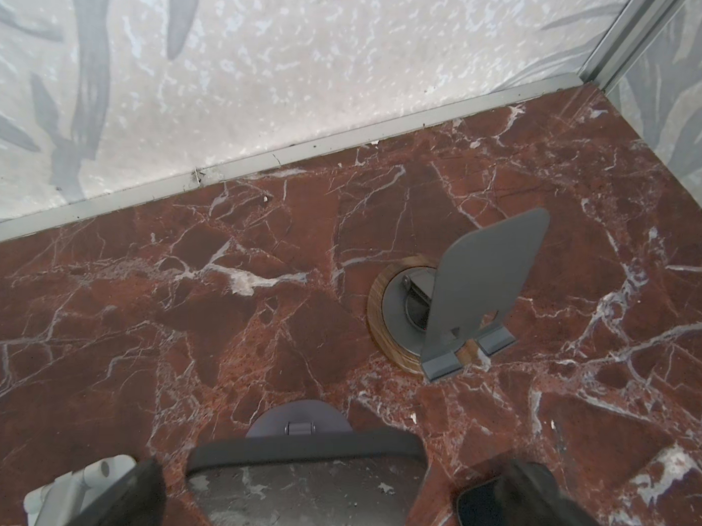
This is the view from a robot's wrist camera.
distance camera to the spot at (11, 93)	0.233 m.
range to the empty grey stand at pixel (475, 294)	0.200 m.
the spot at (83, 111) depth value	0.262 m.
